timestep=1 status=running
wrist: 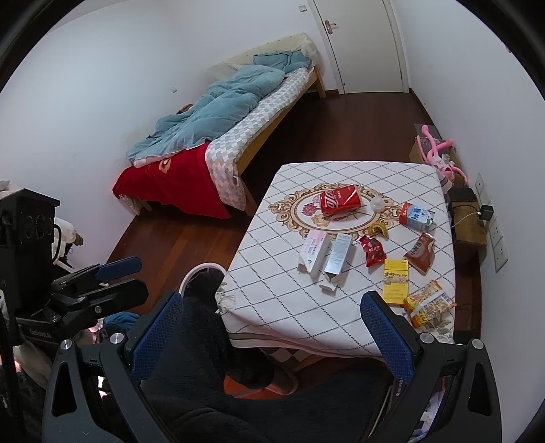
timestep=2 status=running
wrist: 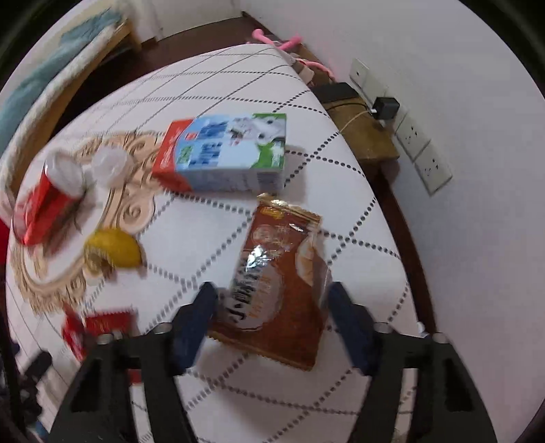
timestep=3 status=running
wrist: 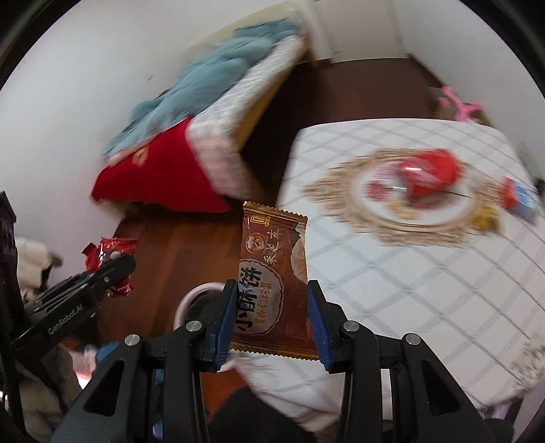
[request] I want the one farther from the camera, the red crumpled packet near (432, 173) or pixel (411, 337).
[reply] red crumpled packet near (432, 173)
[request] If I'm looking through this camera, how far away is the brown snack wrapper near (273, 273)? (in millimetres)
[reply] 118
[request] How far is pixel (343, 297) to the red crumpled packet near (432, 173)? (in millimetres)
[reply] 217
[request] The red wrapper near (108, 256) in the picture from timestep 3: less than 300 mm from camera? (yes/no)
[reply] yes
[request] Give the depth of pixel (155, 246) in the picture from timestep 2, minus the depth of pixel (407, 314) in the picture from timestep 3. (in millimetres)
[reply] -79
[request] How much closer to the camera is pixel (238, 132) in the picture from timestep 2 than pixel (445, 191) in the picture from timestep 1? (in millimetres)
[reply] 442
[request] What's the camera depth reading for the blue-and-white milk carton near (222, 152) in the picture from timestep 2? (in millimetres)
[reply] 108
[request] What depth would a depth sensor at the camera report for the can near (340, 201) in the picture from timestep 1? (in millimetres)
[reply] 510
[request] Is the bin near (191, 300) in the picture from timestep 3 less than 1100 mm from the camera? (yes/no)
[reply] yes
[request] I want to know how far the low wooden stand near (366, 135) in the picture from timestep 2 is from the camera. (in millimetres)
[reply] 433
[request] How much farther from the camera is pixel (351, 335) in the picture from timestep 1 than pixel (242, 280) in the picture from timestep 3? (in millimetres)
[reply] 227
